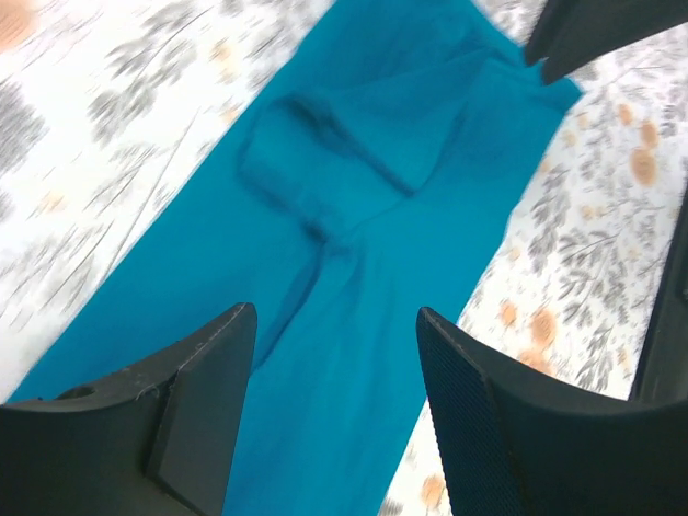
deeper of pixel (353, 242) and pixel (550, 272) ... pixel (550, 272)
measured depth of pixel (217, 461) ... 11 cm
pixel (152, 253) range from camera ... 23 cm
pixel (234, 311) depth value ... 13 cm
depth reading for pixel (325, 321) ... 26 cm
